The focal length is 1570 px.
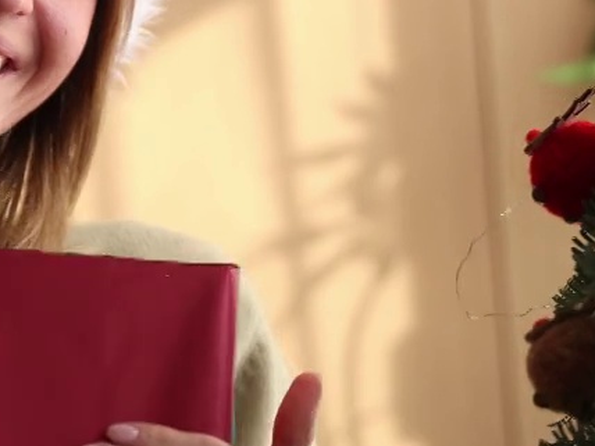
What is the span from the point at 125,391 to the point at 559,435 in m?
0.29

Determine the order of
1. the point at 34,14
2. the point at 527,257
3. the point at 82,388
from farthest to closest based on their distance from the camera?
the point at 527,257 → the point at 34,14 → the point at 82,388

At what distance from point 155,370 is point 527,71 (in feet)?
5.73

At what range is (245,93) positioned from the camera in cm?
261

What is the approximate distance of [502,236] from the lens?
8.28 ft

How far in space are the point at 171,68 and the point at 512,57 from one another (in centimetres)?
56

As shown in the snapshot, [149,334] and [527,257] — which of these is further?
[527,257]

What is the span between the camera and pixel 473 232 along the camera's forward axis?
2.61 metres

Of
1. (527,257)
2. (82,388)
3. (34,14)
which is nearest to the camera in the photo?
(82,388)

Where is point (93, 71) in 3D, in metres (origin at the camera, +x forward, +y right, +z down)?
(1.26, -0.16, -0.12)

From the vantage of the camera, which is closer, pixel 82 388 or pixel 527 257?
pixel 82 388

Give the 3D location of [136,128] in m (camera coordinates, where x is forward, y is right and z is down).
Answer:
(2.62, -0.27, -0.16)

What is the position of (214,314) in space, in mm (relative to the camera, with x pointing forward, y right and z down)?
(931, -49, 54)

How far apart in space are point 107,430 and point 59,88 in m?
0.43

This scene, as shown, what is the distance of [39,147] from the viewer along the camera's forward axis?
1274 millimetres

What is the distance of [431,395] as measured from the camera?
2.58 m

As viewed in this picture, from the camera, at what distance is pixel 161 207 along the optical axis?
264cm

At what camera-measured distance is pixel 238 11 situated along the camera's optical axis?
2610 millimetres

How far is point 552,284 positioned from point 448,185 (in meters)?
0.23

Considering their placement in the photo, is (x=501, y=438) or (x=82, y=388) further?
(x=501, y=438)

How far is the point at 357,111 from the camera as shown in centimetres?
259

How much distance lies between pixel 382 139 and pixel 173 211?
0.37 m

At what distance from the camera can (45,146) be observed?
50.1 inches
